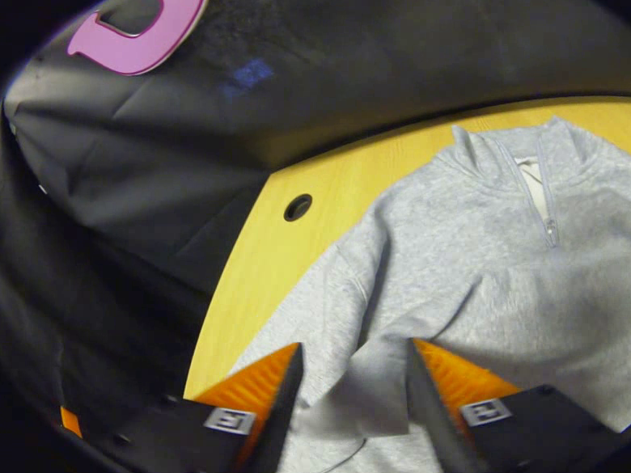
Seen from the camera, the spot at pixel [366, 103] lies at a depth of 32.1 cm.
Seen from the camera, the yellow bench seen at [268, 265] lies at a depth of 37.6 cm.
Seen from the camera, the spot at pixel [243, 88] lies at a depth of 30.4 cm.
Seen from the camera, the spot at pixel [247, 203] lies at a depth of 55.1 cm.
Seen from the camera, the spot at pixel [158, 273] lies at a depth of 63.2 cm.
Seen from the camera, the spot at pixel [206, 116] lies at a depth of 33.7 cm.
